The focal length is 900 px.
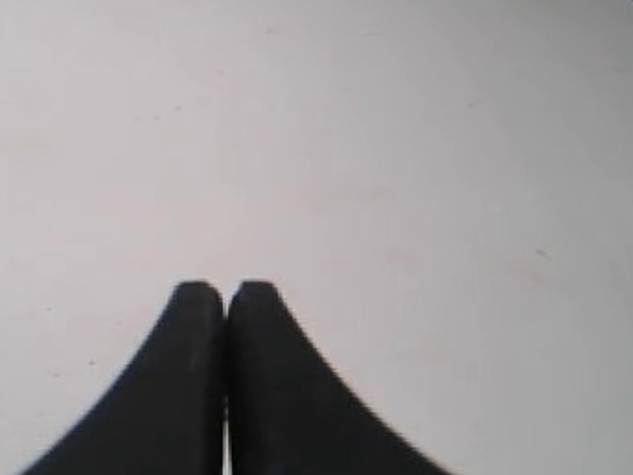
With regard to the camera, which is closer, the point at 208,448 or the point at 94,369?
the point at 208,448

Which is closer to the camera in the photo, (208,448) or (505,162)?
(208,448)

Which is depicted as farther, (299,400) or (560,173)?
(560,173)

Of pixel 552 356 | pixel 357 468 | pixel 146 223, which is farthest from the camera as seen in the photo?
pixel 146 223

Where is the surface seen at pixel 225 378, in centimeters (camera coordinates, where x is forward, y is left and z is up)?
(10.4, 1.0, -1.6)

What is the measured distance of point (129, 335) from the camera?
368 mm

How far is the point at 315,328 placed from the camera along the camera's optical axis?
37.4 centimetres

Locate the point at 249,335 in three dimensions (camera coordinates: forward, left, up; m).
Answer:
(0.100, 0.007, -0.011)

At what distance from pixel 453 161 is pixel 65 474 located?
1.328ft

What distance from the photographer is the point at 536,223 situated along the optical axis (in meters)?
0.426

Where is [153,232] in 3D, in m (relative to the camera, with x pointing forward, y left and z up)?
(0.418, 0.075, 0.002)

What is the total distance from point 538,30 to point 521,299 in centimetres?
24.1

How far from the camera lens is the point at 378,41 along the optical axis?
1.833 feet

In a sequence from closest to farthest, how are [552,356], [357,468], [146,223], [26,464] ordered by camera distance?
[357,468]
[26,464]
[552,356]
[146,223]

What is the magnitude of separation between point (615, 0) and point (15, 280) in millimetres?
419

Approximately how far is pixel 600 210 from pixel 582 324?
0.076 meters

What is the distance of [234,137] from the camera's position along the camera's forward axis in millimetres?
479

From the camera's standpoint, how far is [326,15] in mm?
588

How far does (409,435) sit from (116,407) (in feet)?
0.859

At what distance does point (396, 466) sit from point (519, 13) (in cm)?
54.8

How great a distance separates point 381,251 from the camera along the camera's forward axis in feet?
1.346

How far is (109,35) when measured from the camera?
0.566m

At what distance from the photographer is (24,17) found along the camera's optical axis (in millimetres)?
588
